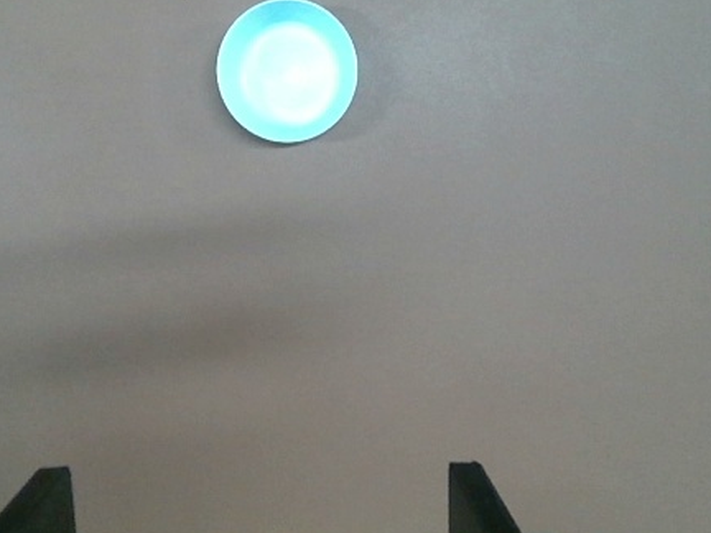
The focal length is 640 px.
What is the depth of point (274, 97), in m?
0.586
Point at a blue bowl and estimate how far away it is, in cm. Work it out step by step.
Location: (287, 66)
Opposite edges: (218, 70), (356, 70)
Size in pixels = 356 − 218 = 138 px
Real size ≈ 12.2 cm
Distance from the camera = focal length × real size / size in pixels = 640 × 12.2 / 138 = 56.6 cm
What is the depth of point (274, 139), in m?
0.575
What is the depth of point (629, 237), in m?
0.603
